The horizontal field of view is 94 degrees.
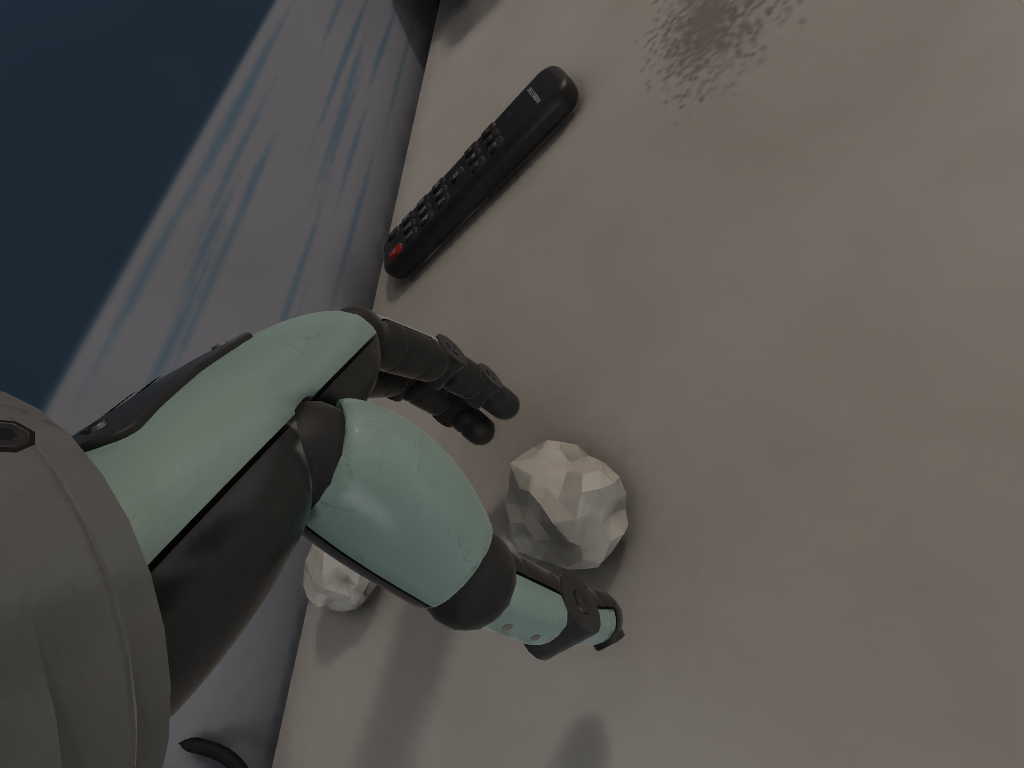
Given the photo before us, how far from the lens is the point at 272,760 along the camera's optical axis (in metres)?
0.251

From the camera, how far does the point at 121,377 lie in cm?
24.9

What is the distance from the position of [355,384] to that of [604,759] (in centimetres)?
13.1

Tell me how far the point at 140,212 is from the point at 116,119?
0.060 m

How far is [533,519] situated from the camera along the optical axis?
154mm

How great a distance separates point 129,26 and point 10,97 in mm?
101

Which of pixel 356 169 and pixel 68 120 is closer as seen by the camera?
pixel 68 120

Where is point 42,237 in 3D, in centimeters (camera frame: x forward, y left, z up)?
(24.1, 23.6, 7.4)

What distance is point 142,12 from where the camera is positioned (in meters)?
0.317

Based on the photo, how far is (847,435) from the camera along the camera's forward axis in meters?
0.132

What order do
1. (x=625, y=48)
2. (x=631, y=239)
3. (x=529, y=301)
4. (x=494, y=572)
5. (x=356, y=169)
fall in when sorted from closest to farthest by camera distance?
(x=494, y=572), (x=631, y=239), (x=529, y=301), (x=625, y=48), (x=356, y=169)

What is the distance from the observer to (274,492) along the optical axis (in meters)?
0.063

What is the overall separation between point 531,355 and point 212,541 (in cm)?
18.3

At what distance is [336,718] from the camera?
0.716 feet

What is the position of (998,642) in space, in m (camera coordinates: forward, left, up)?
(0.099, -0.101, -0.054)

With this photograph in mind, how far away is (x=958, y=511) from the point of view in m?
0.111

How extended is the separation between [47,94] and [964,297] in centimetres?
41.8

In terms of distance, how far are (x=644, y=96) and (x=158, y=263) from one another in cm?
28.8

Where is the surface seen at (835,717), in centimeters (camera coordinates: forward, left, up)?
(11.1, -7.5, -7.7)

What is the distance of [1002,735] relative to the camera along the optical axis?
94mm

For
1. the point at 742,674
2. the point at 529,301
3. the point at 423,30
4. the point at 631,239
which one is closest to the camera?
the point at 742,674

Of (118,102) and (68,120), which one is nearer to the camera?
(68,120)

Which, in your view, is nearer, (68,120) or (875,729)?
(875,729)
